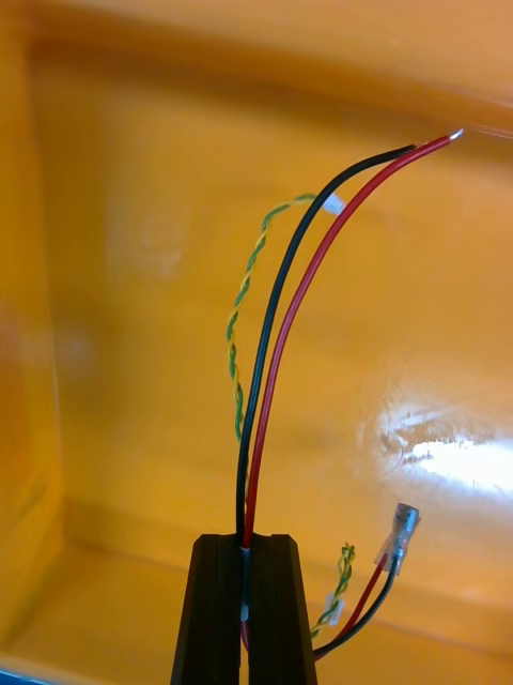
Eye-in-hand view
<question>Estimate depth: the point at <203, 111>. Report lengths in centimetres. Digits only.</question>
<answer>13.6</answer>
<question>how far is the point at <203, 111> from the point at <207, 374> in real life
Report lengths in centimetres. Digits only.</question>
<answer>10.2</answer>
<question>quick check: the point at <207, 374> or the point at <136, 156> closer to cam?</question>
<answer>point at <136, 156></answer>
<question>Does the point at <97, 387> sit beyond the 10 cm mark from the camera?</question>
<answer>Yes.</answer>
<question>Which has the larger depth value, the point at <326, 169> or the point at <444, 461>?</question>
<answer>point at <444, 461></answer>
